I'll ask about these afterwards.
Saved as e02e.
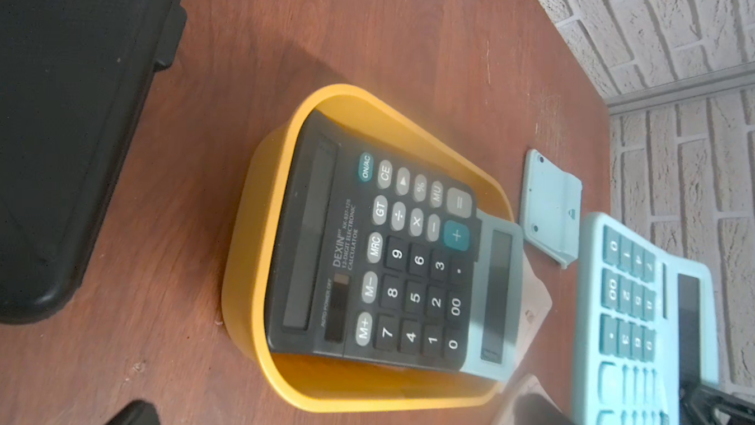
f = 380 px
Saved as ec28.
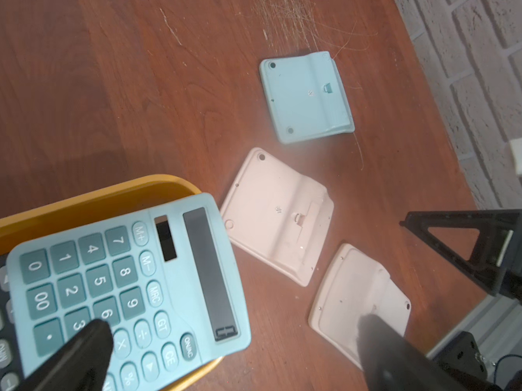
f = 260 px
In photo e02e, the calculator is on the right.
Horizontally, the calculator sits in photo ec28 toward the left.
